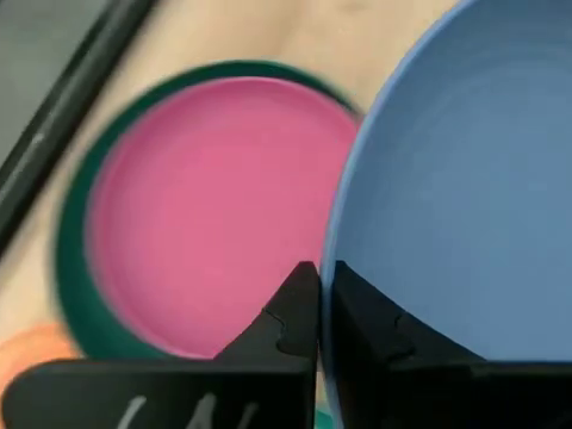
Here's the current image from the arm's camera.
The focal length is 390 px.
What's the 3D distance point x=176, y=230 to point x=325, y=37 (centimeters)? Measured in 3D, the distance from point x=176, y=230 to point x=325, y=37 is 21.8 cm.
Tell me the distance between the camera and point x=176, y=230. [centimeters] Relative to the camera, point x=176, y=230 sits at a depth of 28.5 cm.
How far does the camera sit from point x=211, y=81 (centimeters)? The camera is separated from point x=211, y=81 by 30.2 cm.
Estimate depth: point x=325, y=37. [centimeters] Point x=325, y=37 lies at roughly 35.1 cm from the camera.
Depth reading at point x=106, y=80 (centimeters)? From the viewpoint of this photo, point x=106, y=80 is 37.9 cm away.
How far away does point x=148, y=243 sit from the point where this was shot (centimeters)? The distance between the camera and point x=148, y=243 comes out to 28.4 cm.
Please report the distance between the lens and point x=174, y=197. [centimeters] Point x=174, y=197 lies at roughly 29.2 cm from the camera.
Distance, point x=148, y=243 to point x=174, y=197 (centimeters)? The straight-line distance between point x=148, y=243 and point x=174, y=197 is 4.0 cm.
